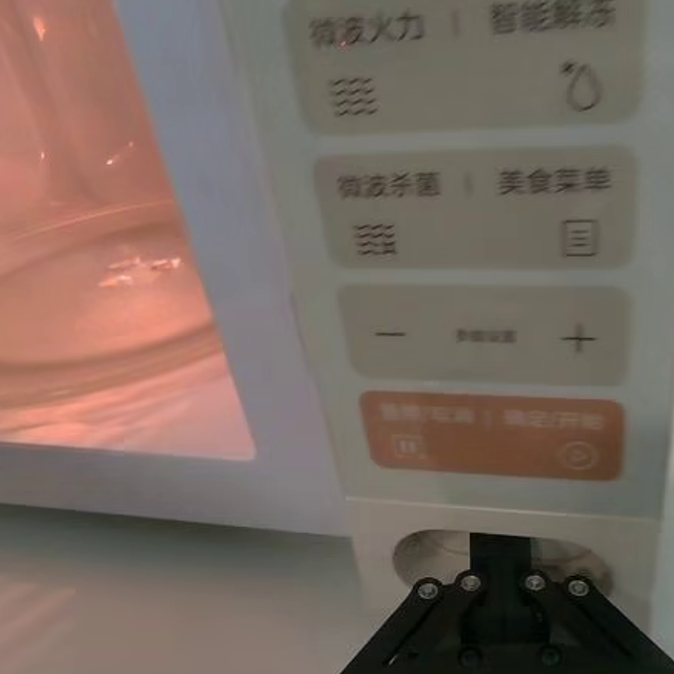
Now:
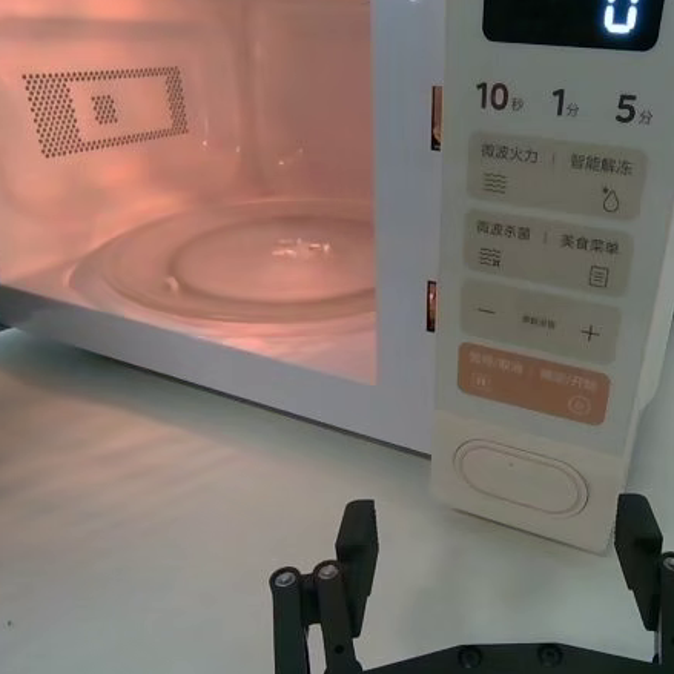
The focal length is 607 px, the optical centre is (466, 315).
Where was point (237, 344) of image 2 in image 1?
[39, 438]
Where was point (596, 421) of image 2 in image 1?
[610, 474]
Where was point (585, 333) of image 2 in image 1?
[571, 341]
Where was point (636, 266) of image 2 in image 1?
[647, 206]
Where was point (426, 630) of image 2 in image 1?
out of view
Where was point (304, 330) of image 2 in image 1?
[146, 391]
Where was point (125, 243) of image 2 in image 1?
out of view
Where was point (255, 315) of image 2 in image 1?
[71, 382]
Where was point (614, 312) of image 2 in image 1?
[617, 296]
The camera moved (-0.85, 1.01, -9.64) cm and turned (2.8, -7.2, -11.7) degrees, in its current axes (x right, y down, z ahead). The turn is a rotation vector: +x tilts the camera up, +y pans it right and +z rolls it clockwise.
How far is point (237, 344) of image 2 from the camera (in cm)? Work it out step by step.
Same point in image 1: (39, 438)
Lens distortion: too large to triangulate
Depth: about 33.0 cm
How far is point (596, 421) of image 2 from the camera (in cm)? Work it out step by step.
Same point in image 1: (610, 474)
Lens distortion: small
With the camera's turn undone = (610, 474) rotated by (-2.8, 7.2, 11.7) degrees = (655, 548)
Disparity in y = 548 - 421 = 127 px
Pixels from centre = 548 - 315 = 233 px
Depth = (focal length * move down - pixels from centre * move ahead) / disparity = (607 * 1.01 - 233 * (-9.64)) / 127 = (613.07 - (-2246.12)) / 127 = 2859.19 / 127 = 22.5 cm
